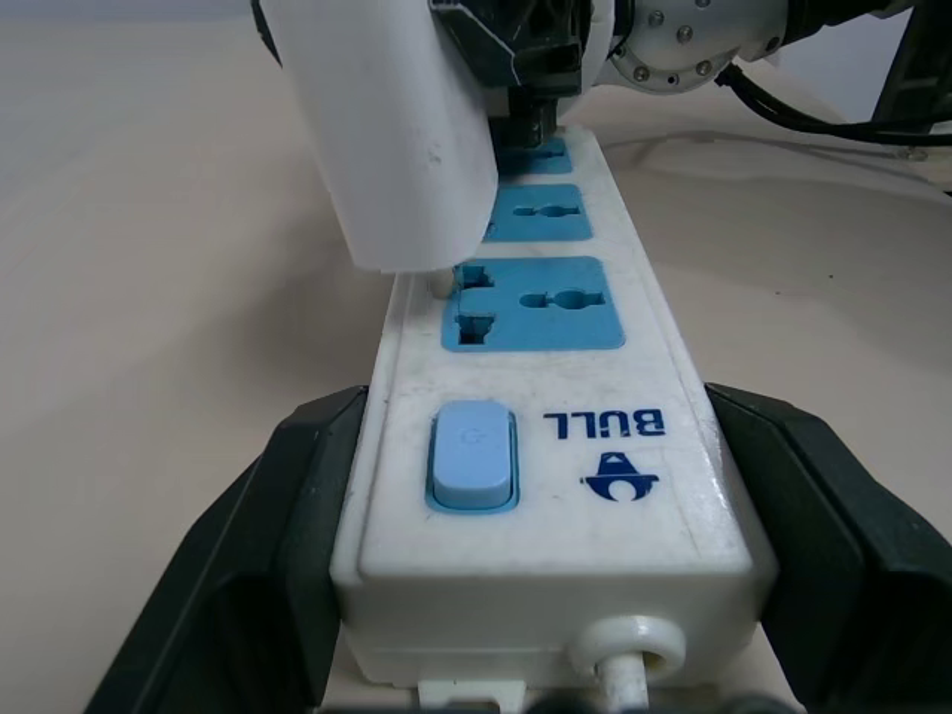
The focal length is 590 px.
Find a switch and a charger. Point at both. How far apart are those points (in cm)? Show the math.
Switch: pixel (470, 455), depth ≈ 8.1 cm
Charger: pixel (394, 127), depth ≈ 8.2 cm
Gap across the image ≈ 4.7 cm
Depth gap = 8.2 - 8.1 = 0.1 cm
Total distance = sqrt(gap across the image^2 + depth gap^2) = sqrt(4.7^2 + 0.1^2) = 4.7 cm
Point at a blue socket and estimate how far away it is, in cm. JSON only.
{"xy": [539, 304], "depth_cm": 12.2}
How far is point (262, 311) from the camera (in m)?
0.186
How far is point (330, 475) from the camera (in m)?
0.077
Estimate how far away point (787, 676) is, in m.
0.072
